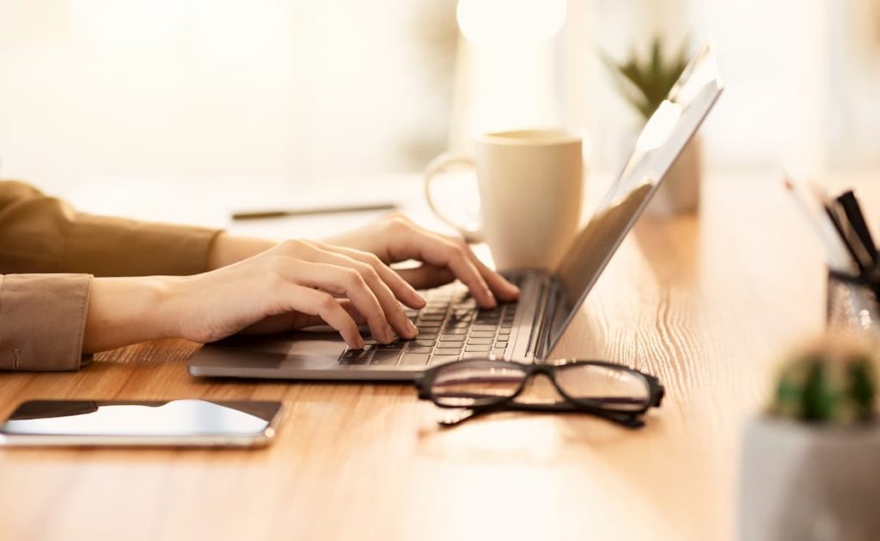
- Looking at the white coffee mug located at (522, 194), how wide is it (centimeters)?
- 10.8 centimeters
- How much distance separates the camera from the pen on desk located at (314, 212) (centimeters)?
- 145.8 centimeters
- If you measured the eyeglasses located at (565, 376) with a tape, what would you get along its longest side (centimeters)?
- 13.4 centimeters
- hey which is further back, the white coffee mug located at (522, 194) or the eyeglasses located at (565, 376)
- the white coffee mug
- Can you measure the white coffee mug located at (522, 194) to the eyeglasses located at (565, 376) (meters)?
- 0.326 meters
